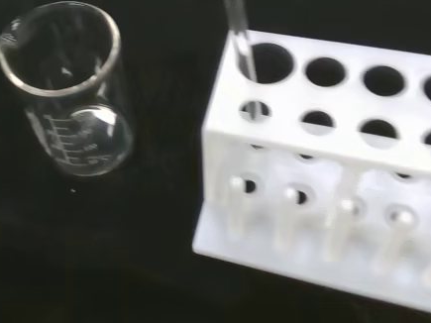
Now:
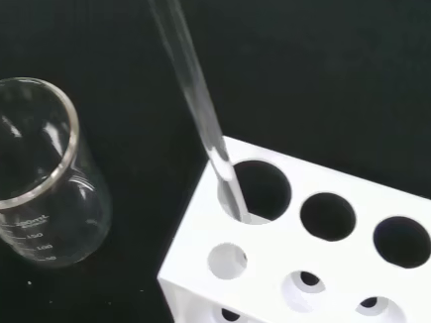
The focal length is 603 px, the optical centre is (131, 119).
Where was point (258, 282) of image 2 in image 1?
[281, 121]
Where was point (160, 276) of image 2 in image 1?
[204, 129]
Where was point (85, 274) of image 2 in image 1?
[119, 178]
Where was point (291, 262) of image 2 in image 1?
[303, 103]
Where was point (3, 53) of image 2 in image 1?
[15, 18]
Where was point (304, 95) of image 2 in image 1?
[280, 25]
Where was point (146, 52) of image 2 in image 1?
[142, 5]
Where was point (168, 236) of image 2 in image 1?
[185, 140]
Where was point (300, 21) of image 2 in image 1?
out of view
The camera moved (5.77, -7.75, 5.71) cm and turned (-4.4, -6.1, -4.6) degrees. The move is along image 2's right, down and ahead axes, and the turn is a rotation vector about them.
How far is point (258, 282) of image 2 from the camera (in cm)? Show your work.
Match in image 1: (281, 121)
Lens distortion: small
Corrected for the turn = (281, 121) rotated by (4.4, 6.1, 4.6) degrees = (353, 89)
Disparity in y = 89 - 282 = -193 px
Pixels from centre = 89 - 119 = -30 px
Depth = (focal length * move down - pixels from centre * move ahead) / disparity = (603 * (-7.75) - (-30) * 5.71) / (-193) = (-4673.25 - (-171.3)) / (-193) = -4501.95 / (-193) = 23.3 cm
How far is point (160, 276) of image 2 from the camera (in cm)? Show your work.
Match in image 1: (204, 129)
Lens distortion: small
Corrected for the turn = (204, 129) rotated by (4.4, 6.1, 4.6) degrees = (271, 91)
Disparity in y = 91 - 276 = -185 px
Pixels from centre = 91 - 119 = -28 px
Depth = (focal length * move down - pixels from centre * move ahead) / disparity = (603 * (-7.75) - (-28) * 5.71) / (-185) = (-4673.25 - (-159.88)) / (-185) = -4513.37 / (-185) = 24.4 cm
